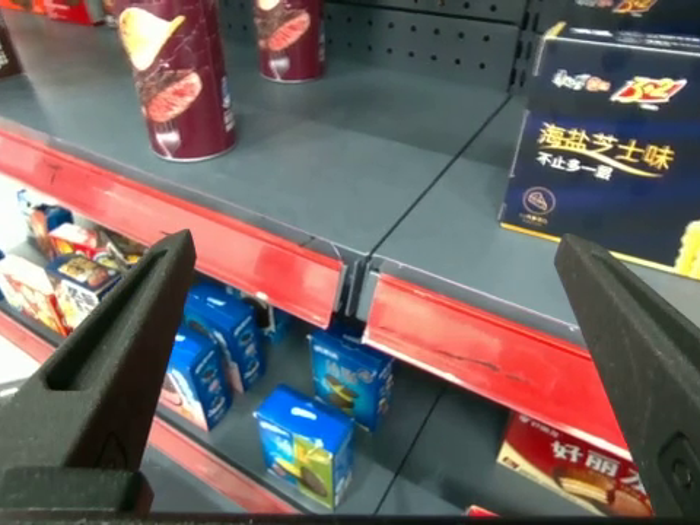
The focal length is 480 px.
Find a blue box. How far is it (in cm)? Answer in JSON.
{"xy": [670, 161], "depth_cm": 23.7}
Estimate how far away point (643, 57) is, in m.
0.217
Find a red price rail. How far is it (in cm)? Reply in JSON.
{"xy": [465, 339], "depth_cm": 25.3}
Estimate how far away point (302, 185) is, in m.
0.332
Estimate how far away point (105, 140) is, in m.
0.382
